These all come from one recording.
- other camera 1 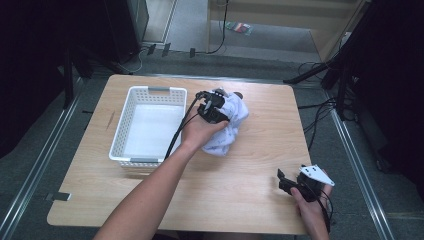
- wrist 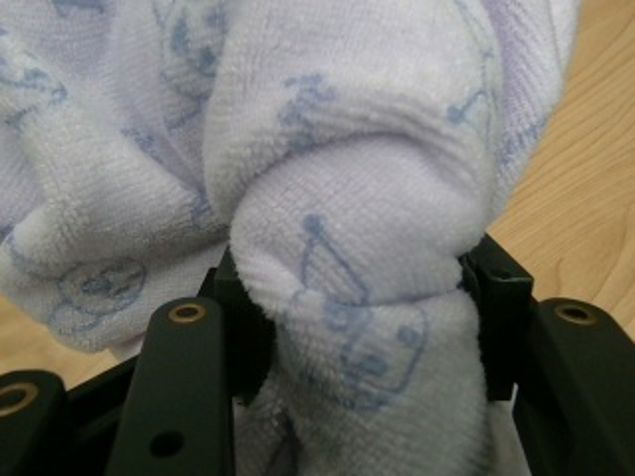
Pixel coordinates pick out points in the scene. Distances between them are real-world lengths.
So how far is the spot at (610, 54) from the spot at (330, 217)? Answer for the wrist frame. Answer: 294 mm
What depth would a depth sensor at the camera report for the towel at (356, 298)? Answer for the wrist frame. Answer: 65 mm
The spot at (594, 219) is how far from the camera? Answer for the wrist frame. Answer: 238 mm
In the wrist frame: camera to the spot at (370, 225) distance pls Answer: 64 mm
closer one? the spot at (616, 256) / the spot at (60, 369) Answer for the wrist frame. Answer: the spot at (60, 369)
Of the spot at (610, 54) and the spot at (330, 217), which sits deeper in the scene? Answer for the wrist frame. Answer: the spot at (610, 54)
